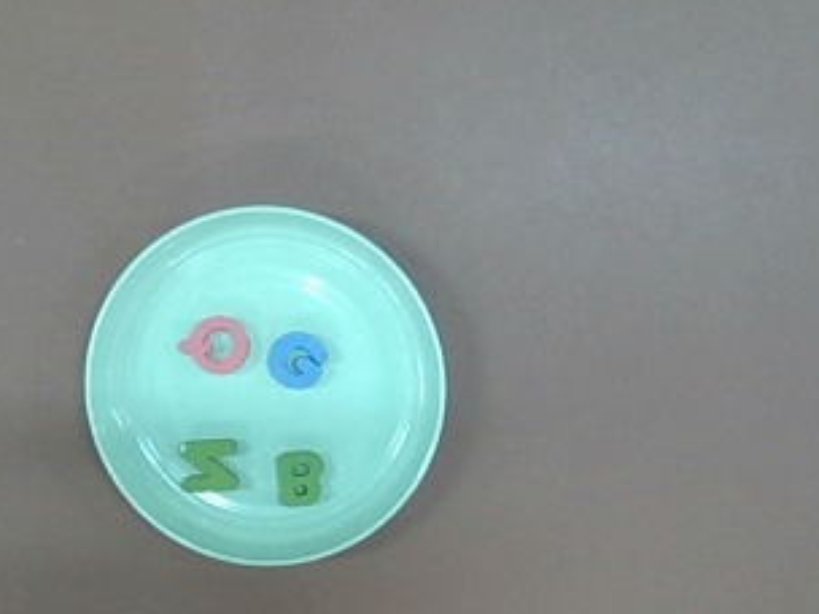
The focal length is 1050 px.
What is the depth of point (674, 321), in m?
0.583
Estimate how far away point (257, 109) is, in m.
0.574
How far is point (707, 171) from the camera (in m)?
0.569
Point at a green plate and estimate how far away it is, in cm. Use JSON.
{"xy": [262, 351], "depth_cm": 58.9}
